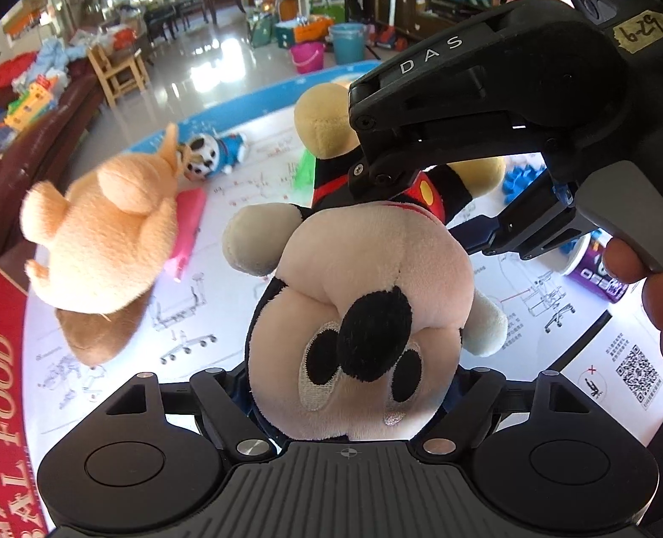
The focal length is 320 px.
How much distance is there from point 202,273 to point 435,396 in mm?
226

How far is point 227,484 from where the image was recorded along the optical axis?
4.8 cm

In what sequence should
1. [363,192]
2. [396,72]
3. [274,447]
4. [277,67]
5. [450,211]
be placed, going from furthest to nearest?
1. [277,67]
2. [450,211]
3. [363,192]
4. [396,72]
5. [274,447]

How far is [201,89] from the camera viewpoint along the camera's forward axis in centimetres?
165.6

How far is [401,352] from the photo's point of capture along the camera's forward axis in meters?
0.09

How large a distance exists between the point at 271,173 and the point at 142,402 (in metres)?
0.29

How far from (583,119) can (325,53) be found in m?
2.10

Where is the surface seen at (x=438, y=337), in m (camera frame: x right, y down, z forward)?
(0.033, 0.021, 0.092)

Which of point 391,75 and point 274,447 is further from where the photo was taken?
point 391,75

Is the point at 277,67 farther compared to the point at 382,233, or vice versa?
the point at 277,67

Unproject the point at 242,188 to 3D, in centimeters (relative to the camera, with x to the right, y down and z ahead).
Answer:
(-9.4, -8.5, 31.7)

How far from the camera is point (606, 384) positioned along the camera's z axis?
167 mm

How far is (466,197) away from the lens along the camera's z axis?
16.7 centimetres

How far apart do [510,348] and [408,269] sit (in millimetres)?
168

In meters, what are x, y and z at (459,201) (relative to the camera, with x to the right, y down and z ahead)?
(0.072, -0.039, 0.166)

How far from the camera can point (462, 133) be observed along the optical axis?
0.09 m

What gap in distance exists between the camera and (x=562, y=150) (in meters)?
0.08

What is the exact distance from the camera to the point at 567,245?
0.767 feet

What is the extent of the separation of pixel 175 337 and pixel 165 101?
2.08 metres

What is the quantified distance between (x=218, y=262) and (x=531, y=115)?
25.3cm

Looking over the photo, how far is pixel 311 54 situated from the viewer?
57.34 inches

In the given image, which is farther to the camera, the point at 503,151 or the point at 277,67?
the point at 277,67

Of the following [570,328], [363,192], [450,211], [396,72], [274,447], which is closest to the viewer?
[274,447]
